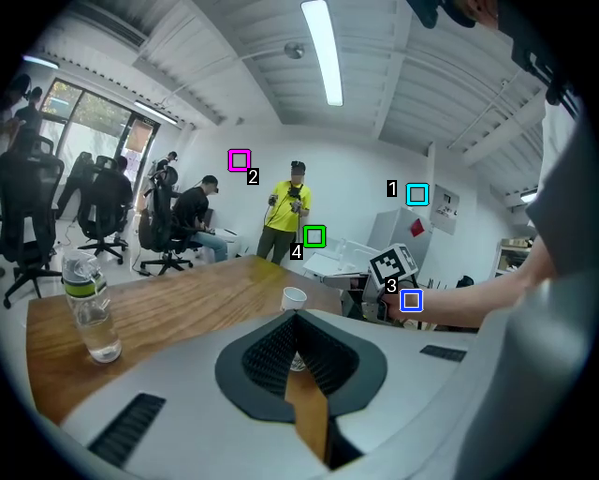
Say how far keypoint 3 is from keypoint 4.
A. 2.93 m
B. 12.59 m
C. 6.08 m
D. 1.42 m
D. 1.42 m
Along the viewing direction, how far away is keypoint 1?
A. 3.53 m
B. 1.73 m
B. 1.73 m
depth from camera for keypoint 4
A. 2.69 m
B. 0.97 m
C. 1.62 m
C. 1.62 m
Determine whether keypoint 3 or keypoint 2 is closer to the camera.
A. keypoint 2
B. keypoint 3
B. keypoint 3
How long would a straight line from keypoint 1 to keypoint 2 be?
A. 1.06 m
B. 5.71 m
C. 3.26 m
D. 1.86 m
C. 3.26 m
